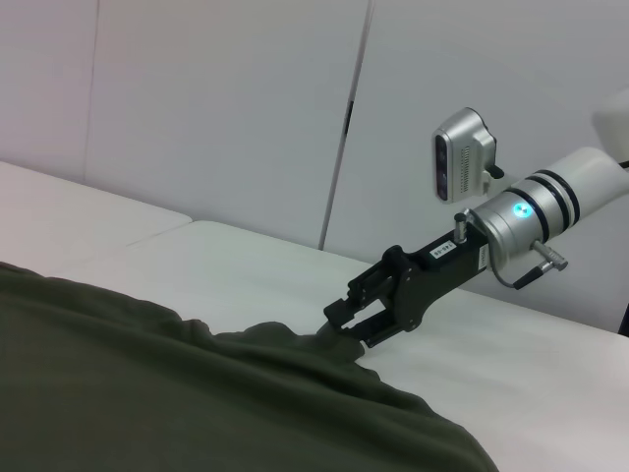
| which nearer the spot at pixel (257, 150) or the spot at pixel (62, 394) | the spot at pixel (62, 394) |
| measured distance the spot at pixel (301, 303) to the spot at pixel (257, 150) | 0.281 metres |
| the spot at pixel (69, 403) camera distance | 0.378 metres |
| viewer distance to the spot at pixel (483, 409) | 0.483 metres |
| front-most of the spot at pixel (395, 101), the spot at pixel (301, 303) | the spot at pixel (301, 303) |
